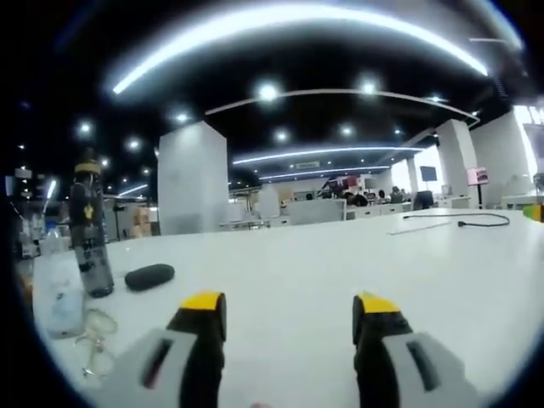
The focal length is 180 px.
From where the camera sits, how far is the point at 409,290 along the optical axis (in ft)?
0.533

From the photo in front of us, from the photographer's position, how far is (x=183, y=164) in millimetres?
2456

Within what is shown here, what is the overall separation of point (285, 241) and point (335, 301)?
442 millimetres

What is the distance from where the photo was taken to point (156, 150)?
8.683ft

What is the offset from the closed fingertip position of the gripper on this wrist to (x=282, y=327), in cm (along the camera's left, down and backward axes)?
(0.1, 6.3, -2.1)

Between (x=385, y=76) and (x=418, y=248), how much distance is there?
124.46 inches

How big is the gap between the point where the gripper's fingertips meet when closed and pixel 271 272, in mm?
205

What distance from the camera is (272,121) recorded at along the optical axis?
363.6cm

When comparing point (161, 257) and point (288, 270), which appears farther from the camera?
point (161, 257)

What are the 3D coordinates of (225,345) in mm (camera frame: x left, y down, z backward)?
(53, 119, -117)

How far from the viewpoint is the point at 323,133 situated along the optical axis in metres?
4.301

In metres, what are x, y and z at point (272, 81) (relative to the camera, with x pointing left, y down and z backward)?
(0.219, -2.024, -2.296)

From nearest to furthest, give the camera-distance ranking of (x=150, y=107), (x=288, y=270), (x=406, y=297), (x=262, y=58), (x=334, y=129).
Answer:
(x=406, y=297) → (x=288, y=270) → (x=262, y=58) → (x=150, y=107) → (x=334, y=129)

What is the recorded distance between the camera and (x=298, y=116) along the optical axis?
11.596 ft

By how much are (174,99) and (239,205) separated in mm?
2216

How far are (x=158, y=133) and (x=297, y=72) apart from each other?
316.6 centimetres

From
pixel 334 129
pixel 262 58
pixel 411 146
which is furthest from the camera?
pixel 411 146

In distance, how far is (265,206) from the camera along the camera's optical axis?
8.014 feet

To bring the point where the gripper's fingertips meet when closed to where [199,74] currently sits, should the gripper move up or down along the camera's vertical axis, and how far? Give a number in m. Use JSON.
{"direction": "up", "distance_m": 2.018}

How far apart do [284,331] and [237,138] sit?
4648 mm

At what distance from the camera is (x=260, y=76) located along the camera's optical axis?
2167mm

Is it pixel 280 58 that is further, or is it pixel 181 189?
pixel 181 189

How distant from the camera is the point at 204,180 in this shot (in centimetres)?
254.6

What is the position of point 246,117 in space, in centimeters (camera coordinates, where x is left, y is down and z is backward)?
(82.7, -192.6, -335.2)

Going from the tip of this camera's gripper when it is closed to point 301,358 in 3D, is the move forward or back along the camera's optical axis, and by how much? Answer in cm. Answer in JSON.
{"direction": "back", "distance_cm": 2.4}

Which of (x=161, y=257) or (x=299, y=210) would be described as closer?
(x=161, y=257)

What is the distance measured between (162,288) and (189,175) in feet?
8.669
